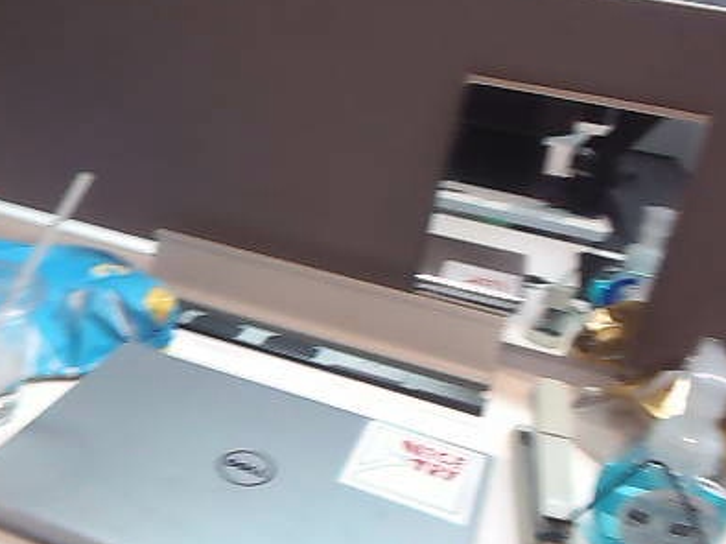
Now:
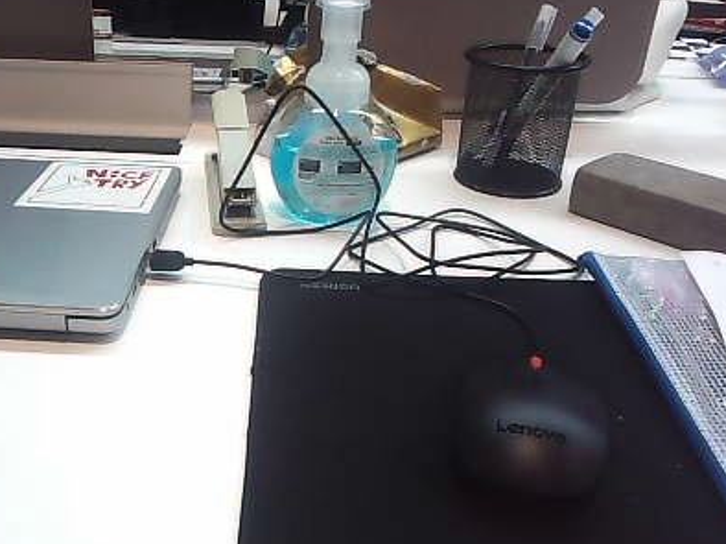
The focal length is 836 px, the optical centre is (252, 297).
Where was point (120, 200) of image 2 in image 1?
[438, 497]
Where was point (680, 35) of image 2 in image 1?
out of view
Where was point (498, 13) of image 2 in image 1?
out of view
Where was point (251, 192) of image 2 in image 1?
[568, 524]
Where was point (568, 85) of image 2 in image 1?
out of view
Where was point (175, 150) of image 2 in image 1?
[480, 406]
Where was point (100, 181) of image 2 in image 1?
[417, 462]
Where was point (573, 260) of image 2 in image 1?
out of view
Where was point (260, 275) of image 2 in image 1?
out of view
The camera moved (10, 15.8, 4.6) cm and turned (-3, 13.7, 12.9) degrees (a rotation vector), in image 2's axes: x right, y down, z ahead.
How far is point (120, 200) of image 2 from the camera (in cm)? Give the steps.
Same point in image 1: (438, 497)
Lens distortion: small
Corrected for the turn = (438, 497) rotated by (3, -13.7, -12.9) degrees = (269, 424)
Shift in y = 424 - 200 = 224 px
Pixels from centre = 424 - 297 = 127 px
Depth = (focal length × move down - pixels from centre × move ahead) / shift = (836 × 15.8 - 127 × 4.6) / 224 = (13208.8 - 584.2) / 224 = 12624.6 / 224 = 56.4 cm
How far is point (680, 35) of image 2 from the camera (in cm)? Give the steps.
Same point in image 1: out of view, so can't triangulate
Depth ≈ 118.2 cm
